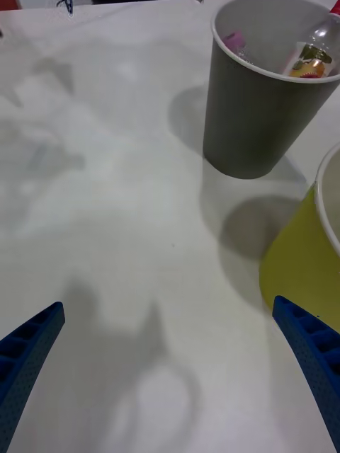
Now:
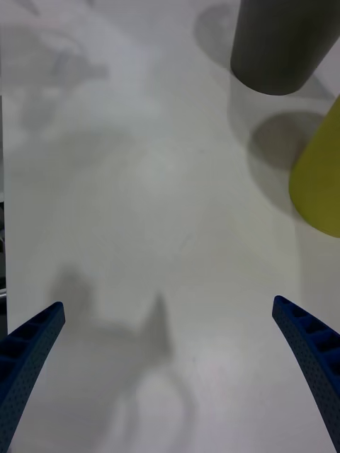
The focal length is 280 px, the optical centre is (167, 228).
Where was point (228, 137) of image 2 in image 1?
[199, 227]
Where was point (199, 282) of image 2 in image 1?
[167, 391]
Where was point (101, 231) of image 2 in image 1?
[71, 339]
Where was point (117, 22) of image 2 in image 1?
[95, 110]
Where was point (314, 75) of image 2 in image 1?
[283, 157]
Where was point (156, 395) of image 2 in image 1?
out of view
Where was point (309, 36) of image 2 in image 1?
[269, 140]
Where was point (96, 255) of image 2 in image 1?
[65, 367]
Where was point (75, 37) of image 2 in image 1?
[54, 128]
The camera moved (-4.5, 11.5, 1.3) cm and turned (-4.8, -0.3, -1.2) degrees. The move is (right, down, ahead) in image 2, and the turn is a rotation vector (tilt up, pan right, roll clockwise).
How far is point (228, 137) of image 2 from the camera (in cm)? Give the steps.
In image 1: (199, 227)
Lens distortion: small
Without the rotation = (199, 227) rotated by (4.8, 0.3, 1.2) degrees = (201, 204)
Parallax in y = 204 - 137 = 67 px
Pixels from centre = 204 - 228 = -24 px
Depth = (focal length * move down - pixels from centre * move ahead) / parallax = (280 * 11.5 - (-24) * 1.3) / 67 = (3220 - (-31.2)) / 67 = 3251.2 / 67 = 48.5 cm
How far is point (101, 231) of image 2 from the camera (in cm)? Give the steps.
In image 1: (71, 339)
Lens distortion: small
Without the rotation = (71, 339) rotated by (4.8, 0.3, 1.2) degrees = (73, 311)
Parallax in y = 311 - 231 = 80 px
Pixels from centre = 311 - 228 = 83 px
Depth = (focal length * move down - pixels from centre * move ahead) / parallax = (280 * 11.5 - 83 * 1.3) / 80 = (3220 - 107.9) / 80 = 3112.1 / 80 = 38.9 cm
